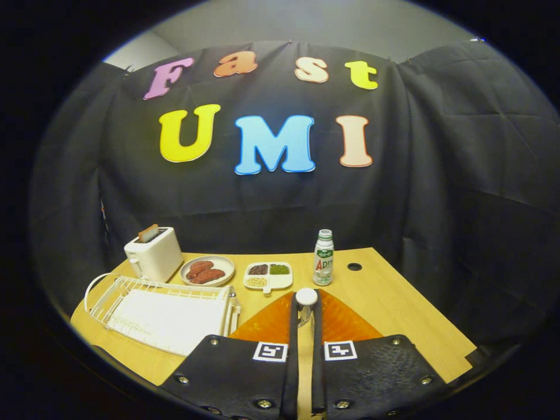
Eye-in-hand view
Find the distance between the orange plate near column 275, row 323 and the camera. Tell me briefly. 9.0 centimetres from the camera.
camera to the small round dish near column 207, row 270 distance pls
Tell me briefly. Somewhere near 60.6 centimetres.
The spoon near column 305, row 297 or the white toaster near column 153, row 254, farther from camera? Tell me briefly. The white toaster, I'd say.
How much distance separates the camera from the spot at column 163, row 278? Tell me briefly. Looks like 50.6 centimetres.
